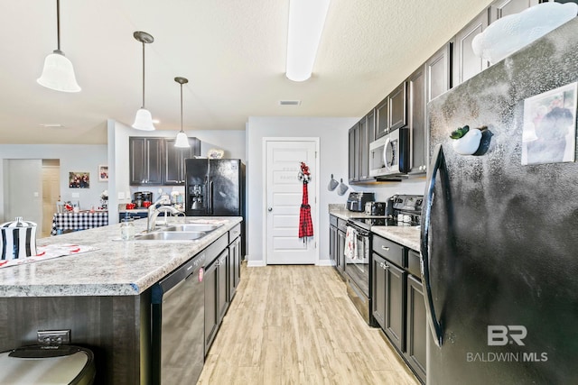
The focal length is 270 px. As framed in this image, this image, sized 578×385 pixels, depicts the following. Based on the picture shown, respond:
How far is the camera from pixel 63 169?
7.00 m

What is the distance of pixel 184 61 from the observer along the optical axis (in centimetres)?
261

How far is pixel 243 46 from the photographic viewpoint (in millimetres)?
2332

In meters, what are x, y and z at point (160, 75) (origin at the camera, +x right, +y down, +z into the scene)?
(-1.38, -1.26, 2.93)

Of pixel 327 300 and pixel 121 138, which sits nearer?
pixel 327 300

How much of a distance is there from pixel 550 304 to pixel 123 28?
2.81 metres

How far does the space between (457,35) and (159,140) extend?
5.03m

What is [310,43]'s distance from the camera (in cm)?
213

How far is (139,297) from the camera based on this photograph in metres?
0.98

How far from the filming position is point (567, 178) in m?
0.58

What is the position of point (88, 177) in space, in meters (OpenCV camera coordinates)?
(-5.19, -0.40, 7.06)

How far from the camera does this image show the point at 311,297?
314cm

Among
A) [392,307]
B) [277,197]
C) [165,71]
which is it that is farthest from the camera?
[277,197]

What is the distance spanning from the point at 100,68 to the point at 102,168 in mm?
5093

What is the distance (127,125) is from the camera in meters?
5.12

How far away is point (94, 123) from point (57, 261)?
491cm

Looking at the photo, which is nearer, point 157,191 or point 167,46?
point 167,46

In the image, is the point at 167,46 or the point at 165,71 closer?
the point at 167,46

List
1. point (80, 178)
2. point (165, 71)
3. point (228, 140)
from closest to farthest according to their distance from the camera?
point (165, 71) < point (228, 140) < point (80, 178)

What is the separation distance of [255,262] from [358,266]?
213cm

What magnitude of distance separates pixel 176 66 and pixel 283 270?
3.07 m

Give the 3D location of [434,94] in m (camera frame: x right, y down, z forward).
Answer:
(1.07, -0.72, 2.01)

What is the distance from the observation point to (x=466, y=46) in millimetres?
1712
